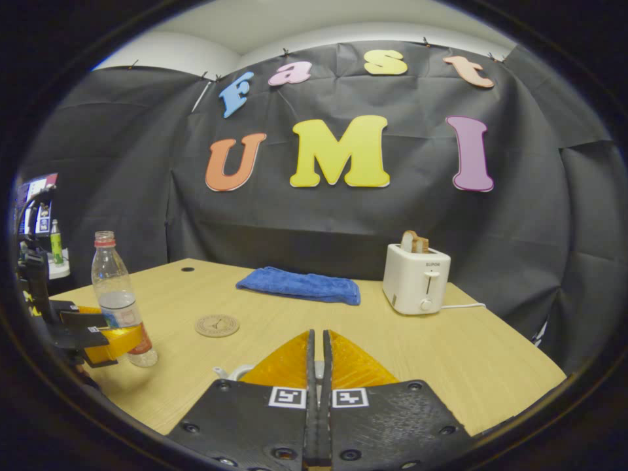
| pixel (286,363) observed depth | 92mm |
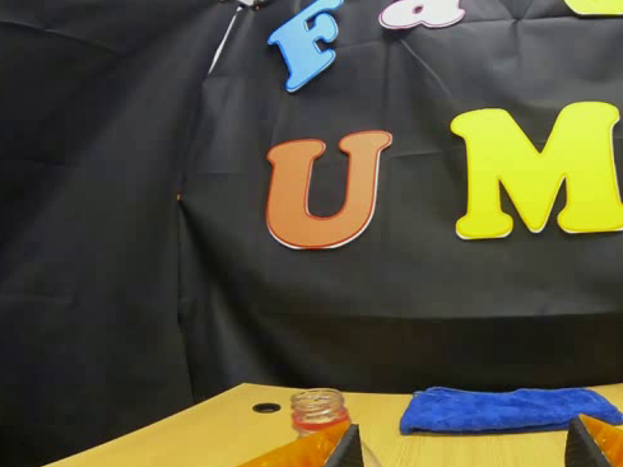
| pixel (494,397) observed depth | 550mm |
